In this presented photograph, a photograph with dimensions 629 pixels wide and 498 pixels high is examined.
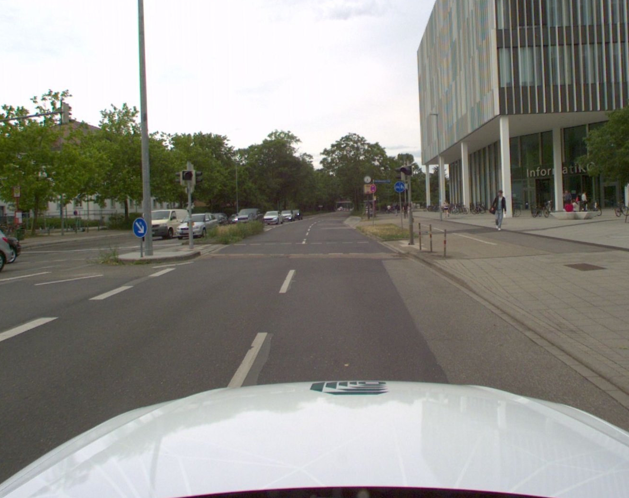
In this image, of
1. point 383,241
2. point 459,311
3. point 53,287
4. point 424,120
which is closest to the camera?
point 459,311

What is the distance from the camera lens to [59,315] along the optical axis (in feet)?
24.9

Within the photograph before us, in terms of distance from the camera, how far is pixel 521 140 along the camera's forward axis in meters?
46.8

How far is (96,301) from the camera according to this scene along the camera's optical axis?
8686mm

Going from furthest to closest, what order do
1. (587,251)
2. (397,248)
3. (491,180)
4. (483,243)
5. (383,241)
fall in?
(491,180) → (383,241) → (397,248) → (483,243) → (587,251)

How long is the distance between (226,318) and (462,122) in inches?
1775

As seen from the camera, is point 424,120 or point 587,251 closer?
point 587,251

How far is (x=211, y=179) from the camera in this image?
208 feet

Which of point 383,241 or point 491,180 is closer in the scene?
point 383,241

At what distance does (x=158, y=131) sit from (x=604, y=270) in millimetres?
49320

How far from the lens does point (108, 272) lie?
501 inches

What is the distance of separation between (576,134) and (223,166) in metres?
51.6

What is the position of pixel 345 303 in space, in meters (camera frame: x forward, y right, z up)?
(7.59, 0.53, -0.85)

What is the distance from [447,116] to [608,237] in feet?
143

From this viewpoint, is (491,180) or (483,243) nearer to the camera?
(483,243)

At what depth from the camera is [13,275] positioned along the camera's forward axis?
12941mm

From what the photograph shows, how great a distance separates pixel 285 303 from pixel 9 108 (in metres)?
32.8

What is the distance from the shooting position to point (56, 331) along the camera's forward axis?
6533mm

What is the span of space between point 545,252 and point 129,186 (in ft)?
131

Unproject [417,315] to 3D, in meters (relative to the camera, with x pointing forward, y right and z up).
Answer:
(6.57, 1.48, -0.92)

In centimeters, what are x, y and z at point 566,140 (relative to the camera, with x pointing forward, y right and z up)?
(4256, 2454, 1041)

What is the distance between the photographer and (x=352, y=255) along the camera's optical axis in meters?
15.2

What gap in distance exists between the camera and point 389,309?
6.95 meters
